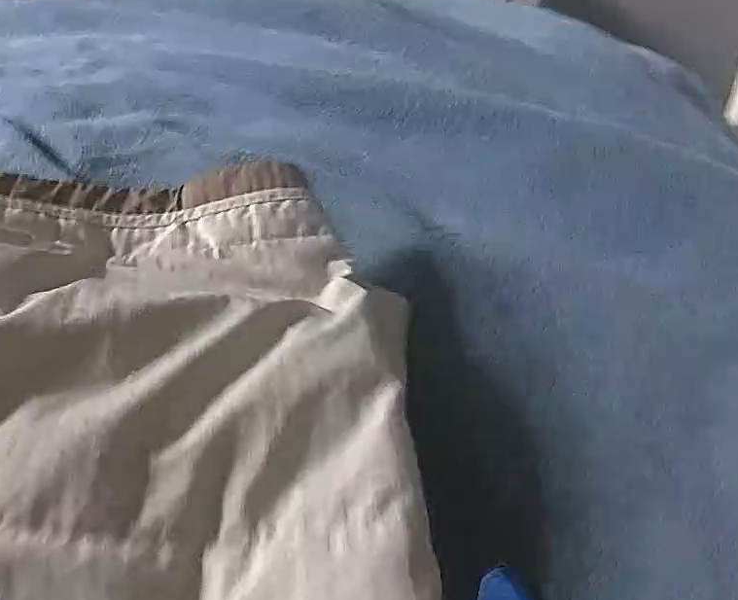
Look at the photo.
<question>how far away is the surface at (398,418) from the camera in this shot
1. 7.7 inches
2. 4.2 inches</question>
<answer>1.</answer>
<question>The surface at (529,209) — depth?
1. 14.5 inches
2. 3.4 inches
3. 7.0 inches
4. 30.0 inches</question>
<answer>1.</answer>
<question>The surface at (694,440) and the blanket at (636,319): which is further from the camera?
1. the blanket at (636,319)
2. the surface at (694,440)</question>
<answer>1.</answer>
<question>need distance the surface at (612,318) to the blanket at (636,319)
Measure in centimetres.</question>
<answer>1.4 centimetres.</answer>
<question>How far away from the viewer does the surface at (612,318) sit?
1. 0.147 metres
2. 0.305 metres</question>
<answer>2.</answer>
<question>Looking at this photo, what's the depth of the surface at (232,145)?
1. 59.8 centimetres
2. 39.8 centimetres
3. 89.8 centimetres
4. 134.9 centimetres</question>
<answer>2.</answer>
